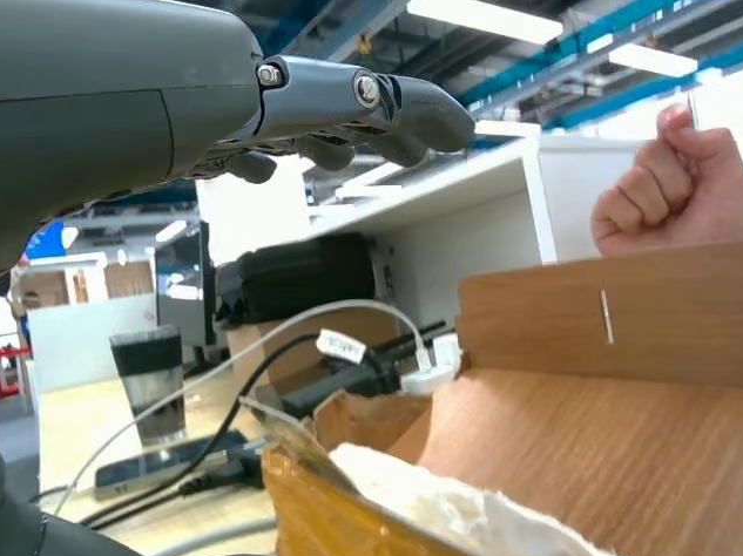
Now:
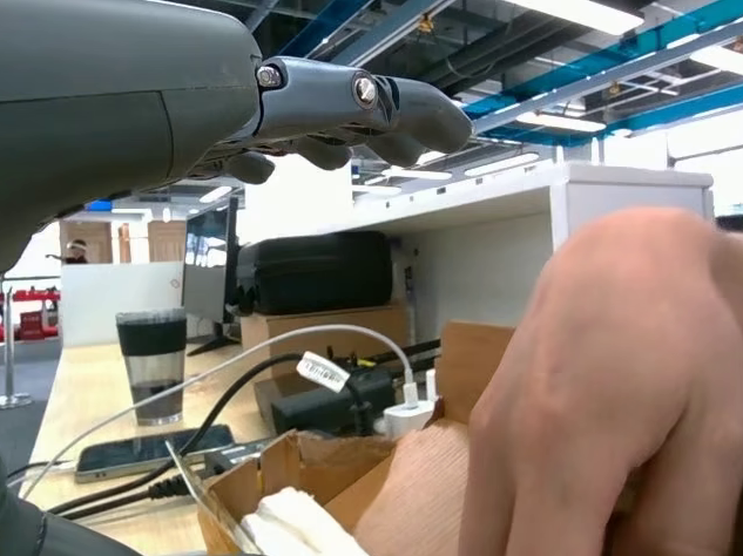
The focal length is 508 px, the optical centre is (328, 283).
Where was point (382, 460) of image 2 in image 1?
[422, 412]
